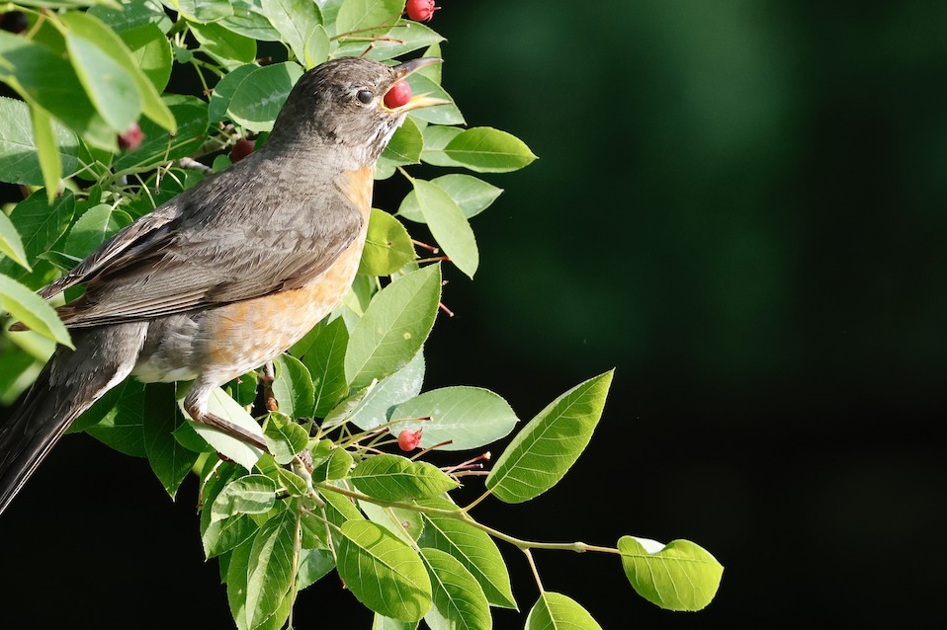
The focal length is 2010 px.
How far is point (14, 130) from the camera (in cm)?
72.0
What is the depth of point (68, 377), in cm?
73.8
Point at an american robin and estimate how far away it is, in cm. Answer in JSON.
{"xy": [207, 280], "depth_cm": 79.7}
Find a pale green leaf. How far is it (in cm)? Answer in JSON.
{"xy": [550, 441], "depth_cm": 67.1}
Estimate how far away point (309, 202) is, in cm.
82.4
